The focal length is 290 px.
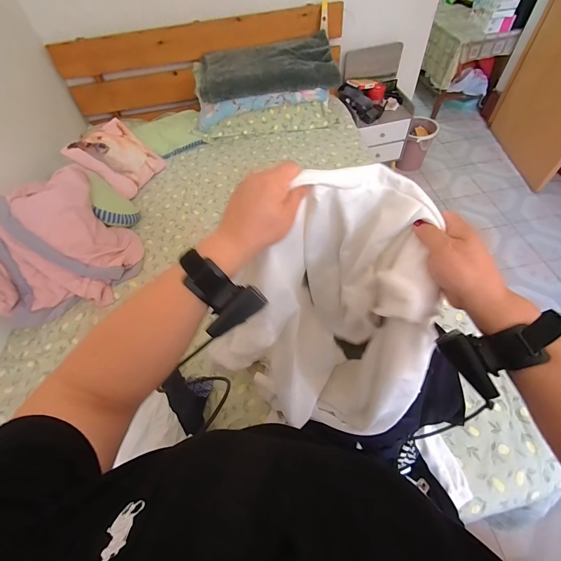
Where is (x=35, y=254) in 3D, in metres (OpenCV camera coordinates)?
(-0.766, -0.082, 0.921)

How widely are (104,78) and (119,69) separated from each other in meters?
0.101

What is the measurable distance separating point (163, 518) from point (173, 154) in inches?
61.64

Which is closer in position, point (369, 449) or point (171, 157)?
point (369, 449)

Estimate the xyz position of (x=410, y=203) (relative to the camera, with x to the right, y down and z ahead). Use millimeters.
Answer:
(149, -88, 337)

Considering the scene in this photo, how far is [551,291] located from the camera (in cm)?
147.6

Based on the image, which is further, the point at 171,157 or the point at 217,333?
the point at 171,157

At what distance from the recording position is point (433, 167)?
2065 mm

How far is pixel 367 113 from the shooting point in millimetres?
1672

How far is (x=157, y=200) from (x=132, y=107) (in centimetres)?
79.1

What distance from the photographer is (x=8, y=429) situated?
0.227 meters

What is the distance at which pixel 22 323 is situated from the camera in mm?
938

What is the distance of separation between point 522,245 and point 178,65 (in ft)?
7.049

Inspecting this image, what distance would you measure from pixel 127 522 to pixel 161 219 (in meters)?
1.197

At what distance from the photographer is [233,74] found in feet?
4.252

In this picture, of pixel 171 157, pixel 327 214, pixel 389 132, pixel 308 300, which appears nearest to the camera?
pixel 327 214

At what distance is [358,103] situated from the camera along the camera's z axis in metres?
1.695

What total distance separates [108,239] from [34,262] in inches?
8.74

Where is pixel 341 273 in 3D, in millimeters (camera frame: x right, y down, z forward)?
(93, -11, 452)

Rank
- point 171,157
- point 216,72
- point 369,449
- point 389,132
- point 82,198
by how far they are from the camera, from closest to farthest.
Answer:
point 369,449 → point 82,198 → point 216,72 → point 171,157 → point 389,132

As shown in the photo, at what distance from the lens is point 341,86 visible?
1.757m

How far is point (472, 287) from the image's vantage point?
0.950 feet

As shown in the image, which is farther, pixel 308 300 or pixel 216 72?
pixel 216 72
